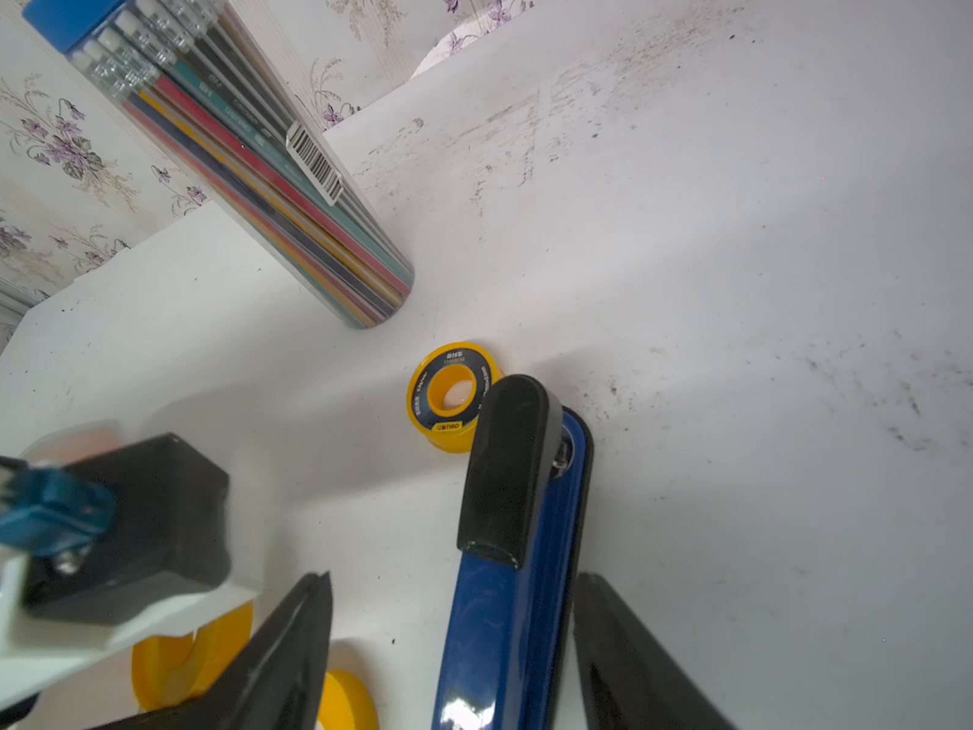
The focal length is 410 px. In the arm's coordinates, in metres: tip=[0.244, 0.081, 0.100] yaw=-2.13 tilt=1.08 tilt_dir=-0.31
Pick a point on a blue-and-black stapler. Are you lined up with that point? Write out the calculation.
Blue-and-black stapler: pixel (519, 570)
Spot straight below the gripper: (510, 609)
Offset right in the image ≈ 0.005 m
Offset up in the image ≈ 0.010 m
Image right, in the arm's axes = (cos(yaw), sin(yaw)) = (cos(-2.13), sin(-2.13)) = (-0.531, -0.848)
Image up, in the arm's axes = (-sin(yaw), cos(yaw)) = (0.848, -0.531)
Move = offset right × image right + offset up × image up = 0.005 × (-0.531, -0.848) + 0.010 × (0.848, -0.531) = (0.006, -0.010) m
Goal = tip + move = (0.244, 0.081) + (0.006, -0.010) = (0.250, 0.071) m
Length of the move = √(0.006² + (-0.010)²) = 0.012 m
Lined up (within 0.02 m)? 0.012 < 0.02, so yes
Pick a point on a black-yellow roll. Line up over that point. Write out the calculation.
Black-yellow roll: pixel (449, 393)
Spot straight below the gripper: (510, 609)
Offset right in the image ≈ -0.038 m
Offset up in the image ≈ 0.100 m
Image right, in the arm's axes = (cos(yaw), sin(yaw)) = (cos(-2.13), sin(-2.13)) = (-0.531, -0.848)
Image up, in the arm's axes = (-sin(yaw), cos(yaw)) = (0.848, -0.531)
Move = offset right × image right + offset up × image up = -0.038 × (-0.531, -0.848) + 0.100 × (0.848, -0.531) = (0.105, -0.021) m
Goal = tip + move = (0.244, 0.081) + (0.105, -0.021) = (0.349, 0.060) m
Length of the move = √(0.105² + (-0.021)²) = 0.107 m
Lined up before moving (within 0.02 m)? 0.107 ≥ 0.02, so no
